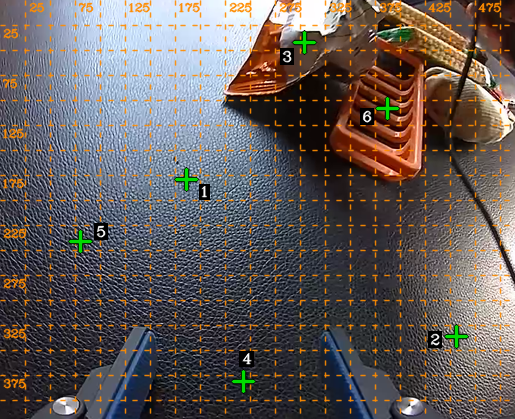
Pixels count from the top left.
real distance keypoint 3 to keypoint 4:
6.6 inches
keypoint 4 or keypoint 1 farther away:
keypoint 1
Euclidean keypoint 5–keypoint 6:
7.4 inches
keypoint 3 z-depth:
7.1 inches
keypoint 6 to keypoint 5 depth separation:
2.9 inches
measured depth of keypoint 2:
6.2 inches
